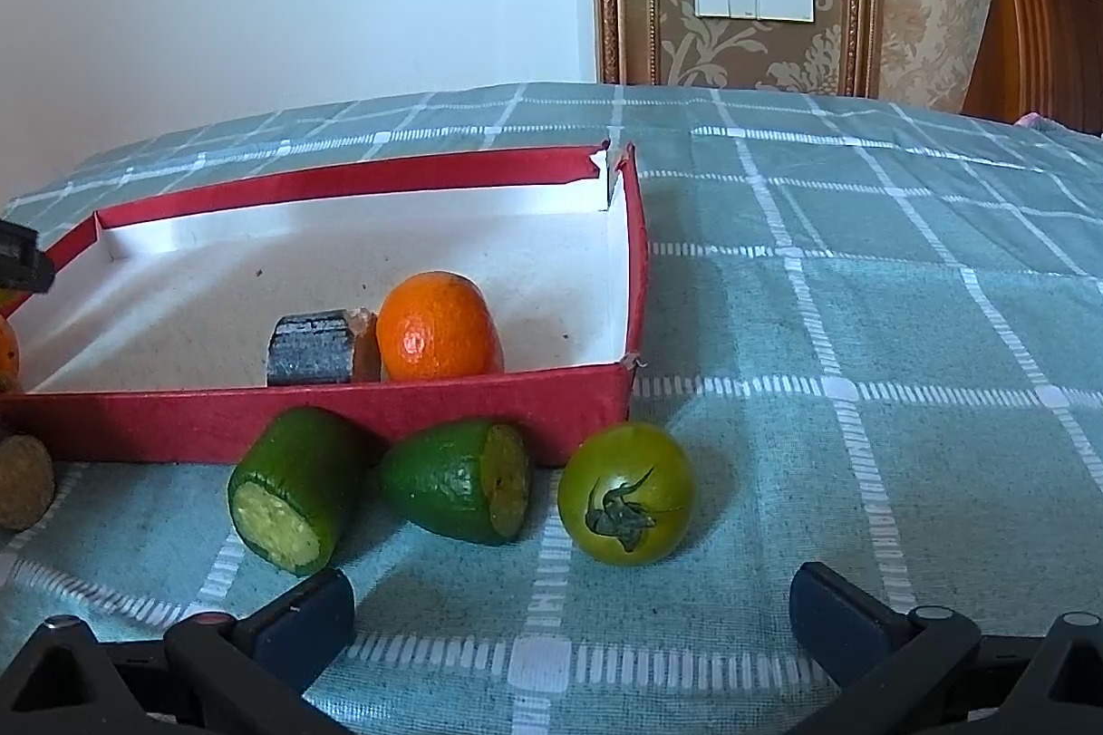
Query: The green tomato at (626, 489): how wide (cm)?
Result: Roughly 3 centimetres.
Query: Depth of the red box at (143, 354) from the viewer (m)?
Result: Roughly 0.25 metres.
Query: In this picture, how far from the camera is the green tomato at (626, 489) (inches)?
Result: Roughly 6 inches.
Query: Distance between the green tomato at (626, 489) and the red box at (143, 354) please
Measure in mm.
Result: Roughly 225 millimetres.
